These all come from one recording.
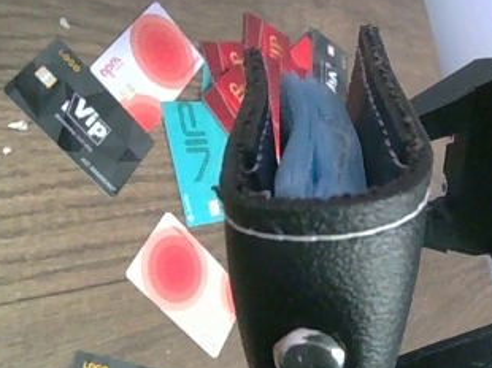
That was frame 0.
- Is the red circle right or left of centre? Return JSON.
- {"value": "left"}
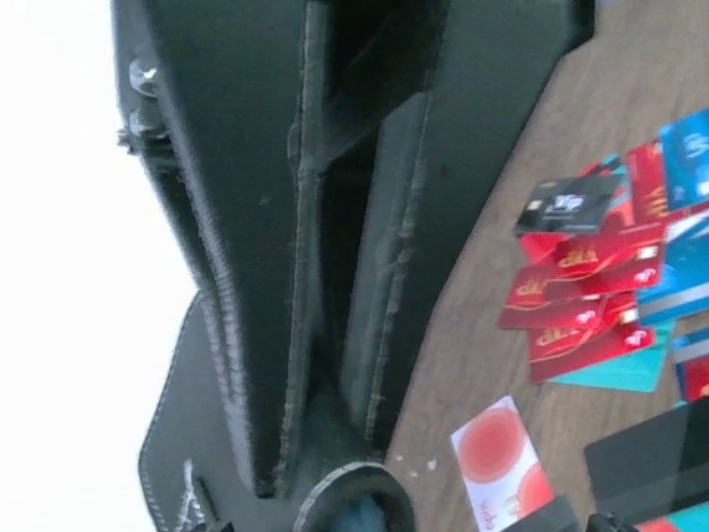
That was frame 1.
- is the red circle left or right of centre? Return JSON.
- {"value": "right"}
